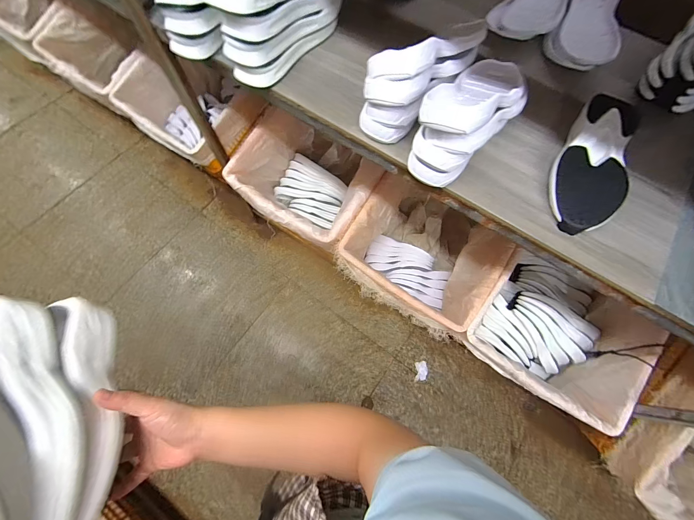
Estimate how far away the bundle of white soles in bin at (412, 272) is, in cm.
118.5
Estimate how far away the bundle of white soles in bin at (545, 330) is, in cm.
103.7
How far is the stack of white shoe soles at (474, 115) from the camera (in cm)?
47.7
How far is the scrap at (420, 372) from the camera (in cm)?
129.2
